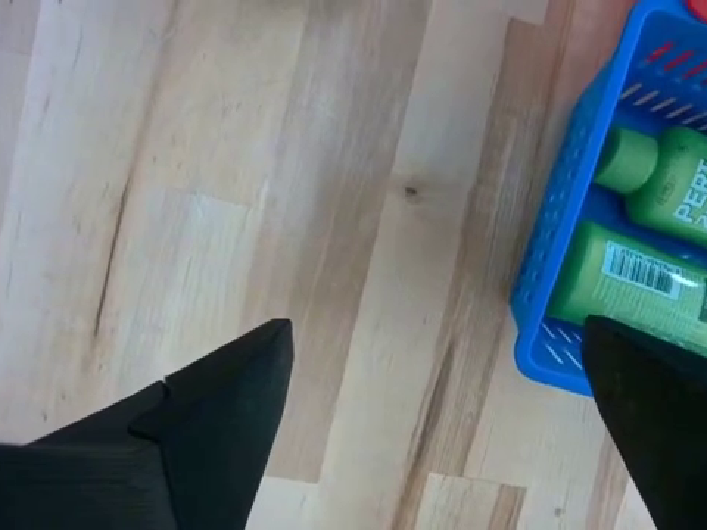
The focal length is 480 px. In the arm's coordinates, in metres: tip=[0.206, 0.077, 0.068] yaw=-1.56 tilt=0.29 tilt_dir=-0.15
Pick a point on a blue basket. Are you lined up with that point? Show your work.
Blue basket: at (691, 75)
Spot straight below the gripper: (419, 294)
Offset right in the picture: about 0.086 m
Offset up in the picture: about 0.075 m
Picture right, in the arm's axes = (cos(yaw), sin(yaw)) = (cos(-1.56), sin(-1.56)) = (0.011, -1.000)
Picture up, in the arm's axes = (-sin(yaw), cos(yaw)) = (1.000, 0.011)
Move = offset right * picture right + offset up * picture up = 0.086 * (0.011, -1.000) + 0.075 * (1.000, 0.011) = (0.076, -0.085) m
Target = tip + move = (0.206, 0.077) + (0.076, -0.085) = (0.282, -0.008) m
Distance to move = sqrt(0.076^2 + (-0.085)^2) = 0.114 m
Lined up (within 0.02 m)? 0.114 >= 0.02, so no
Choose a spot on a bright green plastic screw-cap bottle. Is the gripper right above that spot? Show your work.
Bright green plastic screw-cap bottle: at (704, 192)
Spot straight below the gripper: (419, 294)
Offset right in the picture: about 0.098 m
Offset up in the picture: about 0.038 m
Picture right, in the arm's axes = (cos(yaw), sin(yaw)) = (cos(-1.56), sin(-1.56)) = (0.011, -1.000)
Picture up, in the arm's axes = (-sin(yaw), cos(yaw)) = (1.000, 0.011)
Move = offset right * picture right + offset up * picture up = 0.098 * (0.011, -1.000) + 0.038 * (1.000, 0.011) = (0.039, -0.098) m
Target = tip + move = (0.206, 0.077) + (0.039, -0.098) = (0.245, -0.021) m
Distance to move = sqrt(0.039^2 + (-0.098)^2) = 0.105 m
Lined up (within 0.02 m)? 0.105 >= 0.02, so no
